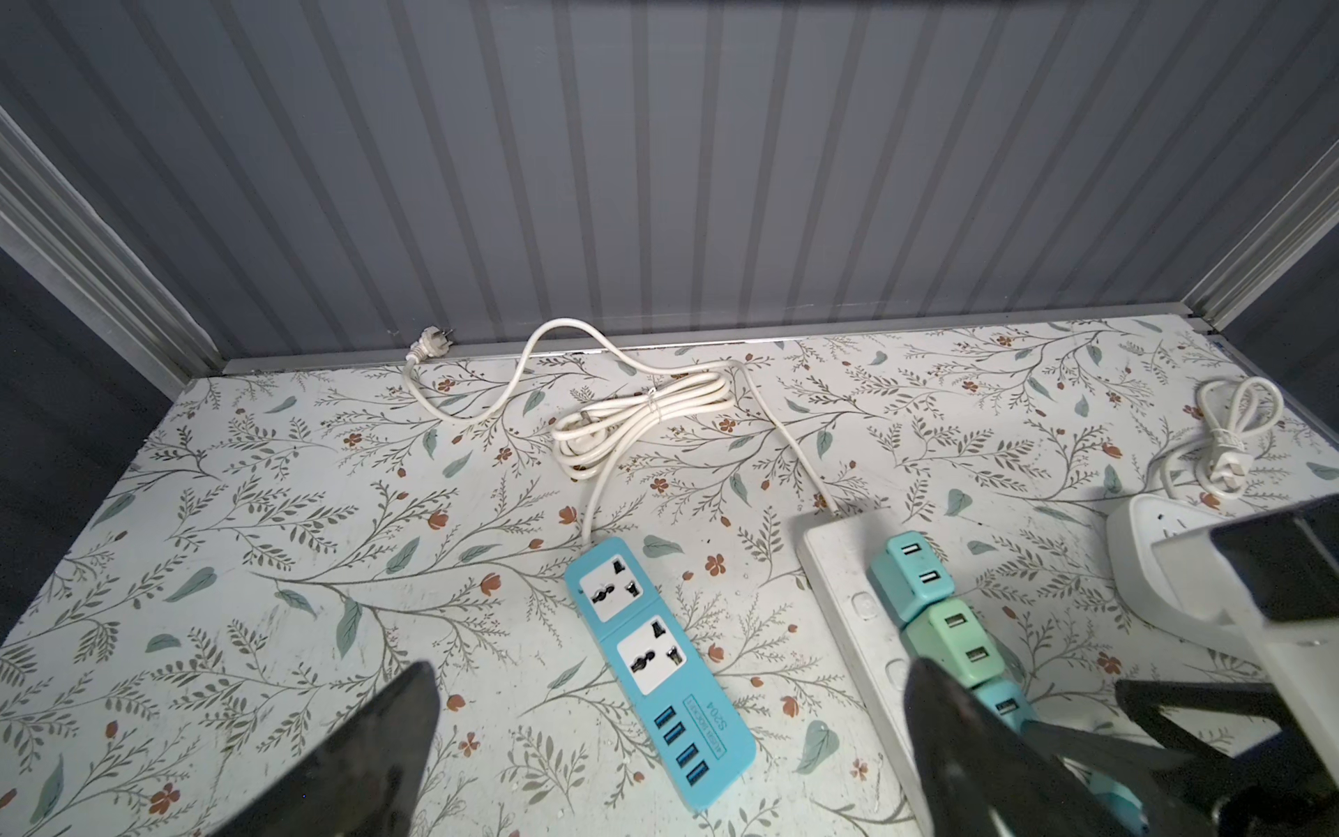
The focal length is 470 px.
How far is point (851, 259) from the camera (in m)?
0.52
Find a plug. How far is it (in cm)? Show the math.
Position in the image: (909, 577)
Endpoints: (878, 594), (937, 556)
Apparent size = sqrt((937 - 878)**2 + (594 - 556)**2) = 70 px
Actual size ~ 4.4 cm
Depth = focal length * actual size / apparent size = 470 * 4.4 / 70 = 29.5 cm
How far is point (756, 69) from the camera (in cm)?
37.8
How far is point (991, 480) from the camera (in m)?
0.42
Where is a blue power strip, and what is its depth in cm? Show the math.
Position in the image: (704, 742)
Endpoints: (625, 692), (695, 650)
Apparent size = sqrt((695 - 625)**2 + (692 - 650)**2) = 82 px
Actual size ~ 4.9 cm
Depth = focal length * actual size / apparent size = 470 * 4.9 / 82 = 28.1 cm
